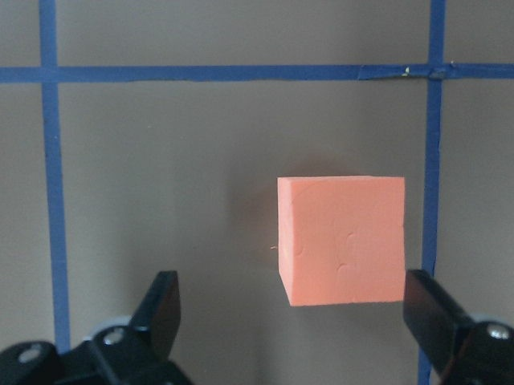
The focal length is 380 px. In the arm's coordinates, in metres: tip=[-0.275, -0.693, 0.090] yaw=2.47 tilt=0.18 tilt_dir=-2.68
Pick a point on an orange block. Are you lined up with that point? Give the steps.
Orange block: at (341, 252)
Spot straight below the gripper: (281, 261)
Gap right in the picture ≈ 0.028 m
Gap up in the picture ≈ 0.007 m
Picture right, in the arm's axes = (cos(yaw), sin(yaw)) = (cos(2.47), sin(2.47)) = (-0.783, 0.622)
Picture up, in the arm's axes = (-sin(yaw), cos(yaw)) = (-0.622, -0.783)
Move = gap right × picture right + gap up × picture up = 0.028 × (-0.783, 0.622) + 0.007 × (-0.622, -0.783) = (-0.026, 0.012) m
Goal = tip + move = (-0.275, -0.693) + (-0.026, 0.012) = (-0.301, -0.681) m
Length of the move = √((-0.026)² + 0.012²) = 0.029 m
Lined up (within 0.02 m)? 0.029 ≥ 0.02, so no
